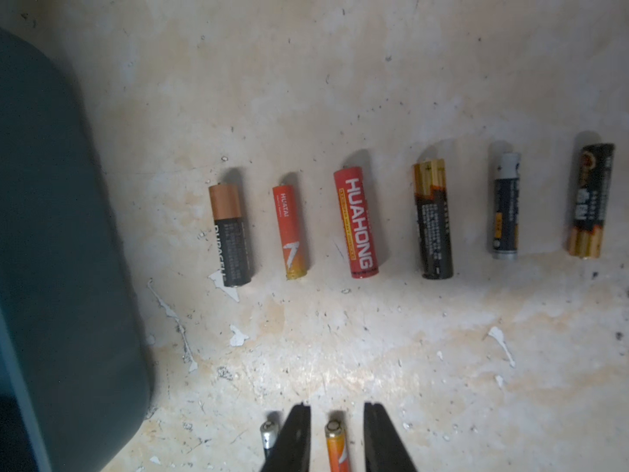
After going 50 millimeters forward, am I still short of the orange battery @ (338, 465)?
no

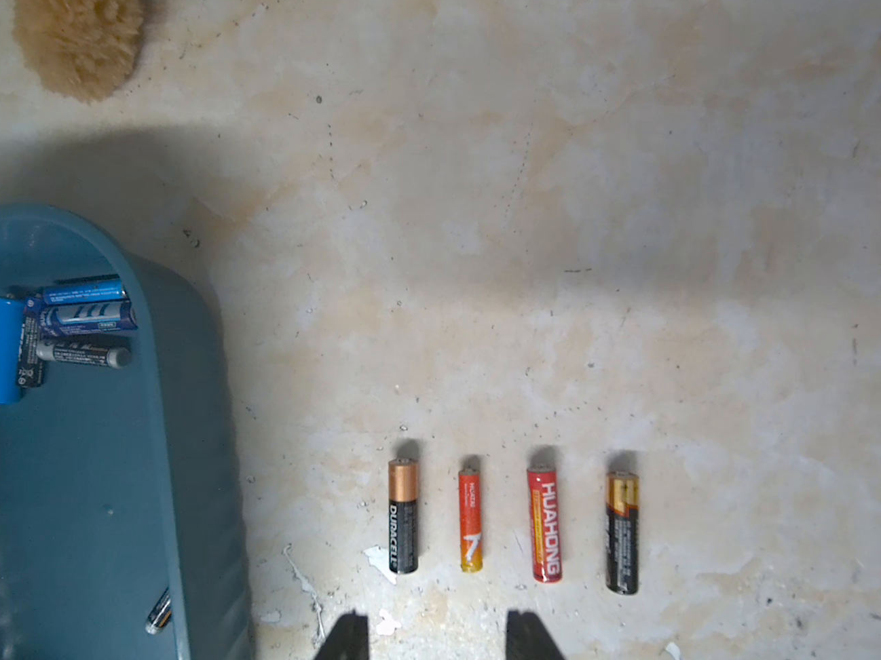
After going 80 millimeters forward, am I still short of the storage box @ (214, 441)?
yes

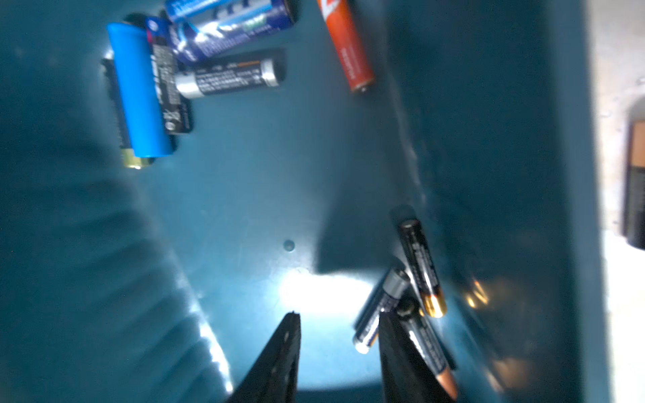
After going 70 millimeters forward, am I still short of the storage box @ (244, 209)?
no

